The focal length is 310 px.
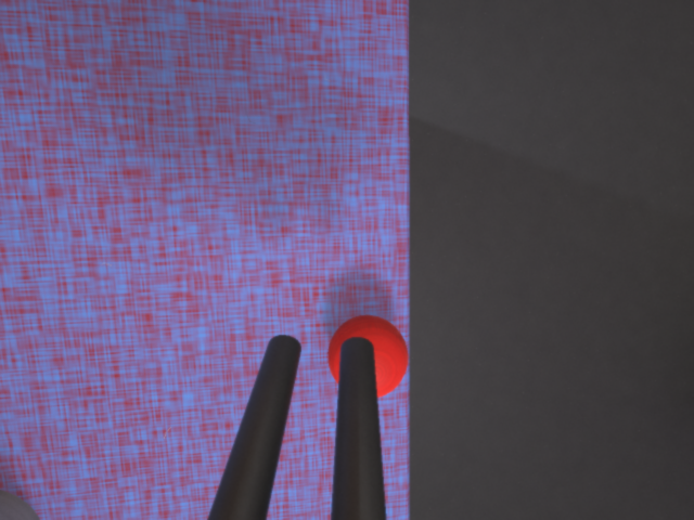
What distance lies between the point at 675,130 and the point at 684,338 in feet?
2.242

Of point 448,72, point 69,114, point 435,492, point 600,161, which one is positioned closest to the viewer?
point 69,114

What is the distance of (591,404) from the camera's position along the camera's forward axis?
3.435ft

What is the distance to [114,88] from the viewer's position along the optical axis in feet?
0.489

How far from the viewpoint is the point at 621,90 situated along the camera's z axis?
0.935 meters

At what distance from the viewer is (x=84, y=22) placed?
14.5cm

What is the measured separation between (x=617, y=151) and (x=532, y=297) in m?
0.512

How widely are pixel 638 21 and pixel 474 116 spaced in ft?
1.860

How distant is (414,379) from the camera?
968 mm

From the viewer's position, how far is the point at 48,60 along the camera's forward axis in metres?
0.145

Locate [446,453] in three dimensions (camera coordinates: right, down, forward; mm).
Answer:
(319, 623, 1008)

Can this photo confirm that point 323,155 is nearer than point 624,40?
Yes

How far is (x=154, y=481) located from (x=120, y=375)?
0.208 feet

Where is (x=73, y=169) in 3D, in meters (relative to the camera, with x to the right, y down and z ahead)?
(-0.132, -0.044, 0.151)

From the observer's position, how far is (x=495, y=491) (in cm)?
104.4

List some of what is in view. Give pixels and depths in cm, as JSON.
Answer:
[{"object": "ball", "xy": [384, 349], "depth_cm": 13.9}]

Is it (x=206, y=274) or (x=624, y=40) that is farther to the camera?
(x=624, y=40)

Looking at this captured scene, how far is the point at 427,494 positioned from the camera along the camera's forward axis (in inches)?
40.08
